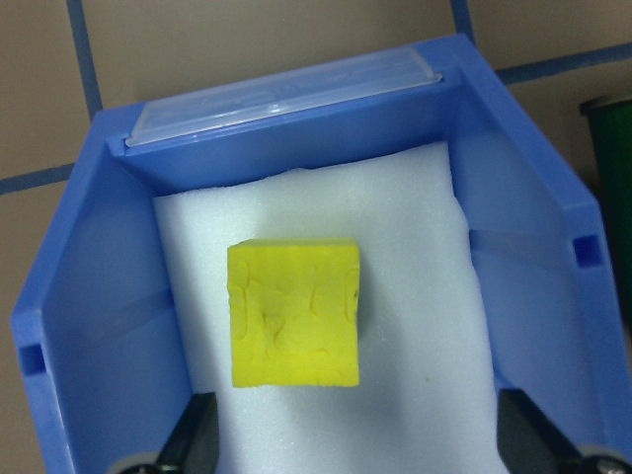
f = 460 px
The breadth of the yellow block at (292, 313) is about 5.7 cm.
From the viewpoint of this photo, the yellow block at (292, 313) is 20.5 cm away.
